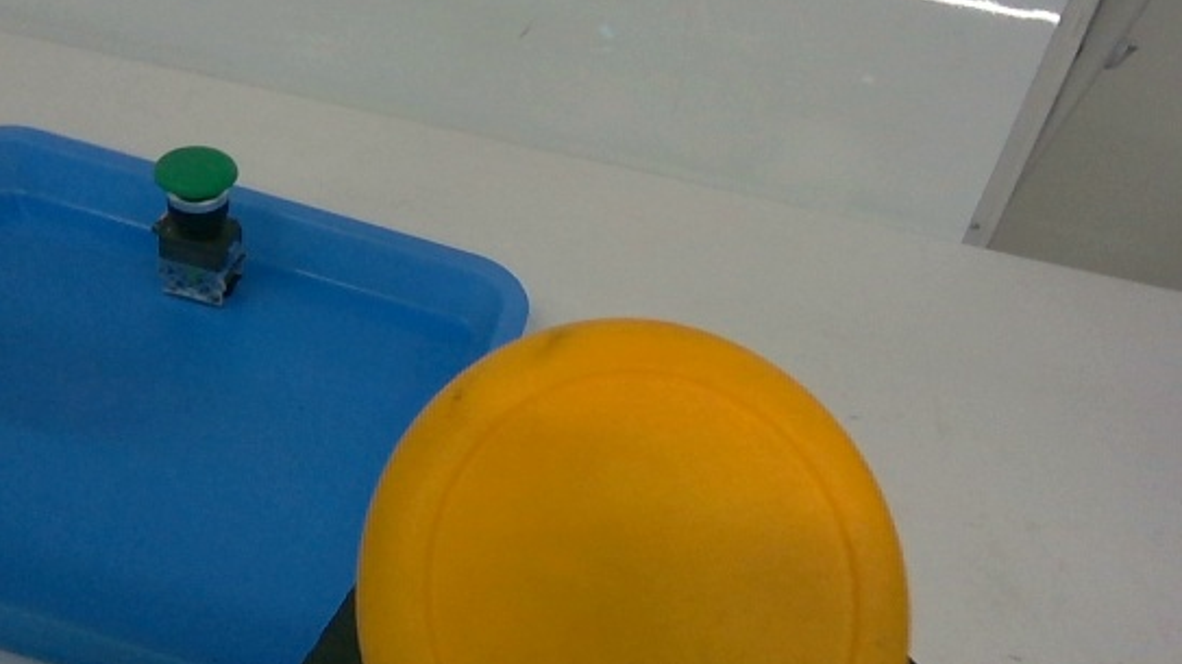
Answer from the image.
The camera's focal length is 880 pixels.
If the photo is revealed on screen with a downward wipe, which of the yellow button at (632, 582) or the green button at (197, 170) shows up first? The green button.
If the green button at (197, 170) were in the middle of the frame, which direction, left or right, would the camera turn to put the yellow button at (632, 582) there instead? Right.
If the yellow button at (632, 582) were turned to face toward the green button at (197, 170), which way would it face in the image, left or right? Left.
